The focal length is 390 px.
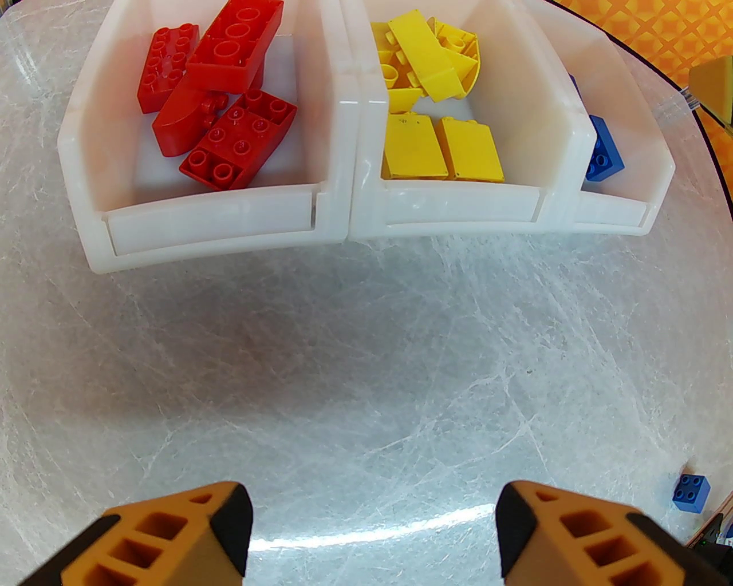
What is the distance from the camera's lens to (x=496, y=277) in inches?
8.68

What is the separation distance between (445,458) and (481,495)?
3.7 cm

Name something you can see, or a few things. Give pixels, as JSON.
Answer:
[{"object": "loose blue brick", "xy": [691, 493]}]

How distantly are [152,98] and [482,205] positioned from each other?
194 mm

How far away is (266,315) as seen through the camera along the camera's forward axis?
0.606ft

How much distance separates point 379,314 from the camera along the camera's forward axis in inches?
7.82

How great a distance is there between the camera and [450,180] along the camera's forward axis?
17.0 cm

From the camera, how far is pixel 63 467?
141 mm

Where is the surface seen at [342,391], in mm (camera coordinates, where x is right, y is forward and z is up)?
(-11, 188, -42)

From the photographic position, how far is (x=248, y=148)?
0.559 ft

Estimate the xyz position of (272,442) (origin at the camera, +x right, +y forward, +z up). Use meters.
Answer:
(-0.045, 0.175, -0.065)

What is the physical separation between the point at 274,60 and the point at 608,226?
247 mm

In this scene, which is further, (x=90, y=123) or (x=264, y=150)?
(x=264, y=150)

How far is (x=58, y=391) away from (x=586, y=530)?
9.09 inches

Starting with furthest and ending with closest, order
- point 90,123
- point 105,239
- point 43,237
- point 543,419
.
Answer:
point 543,419
point 43,237
point 105,239
point 90,123

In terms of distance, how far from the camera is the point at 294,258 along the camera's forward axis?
7.57 inches

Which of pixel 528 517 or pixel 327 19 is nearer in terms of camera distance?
pixel 528 517

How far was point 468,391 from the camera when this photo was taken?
8.05 inches
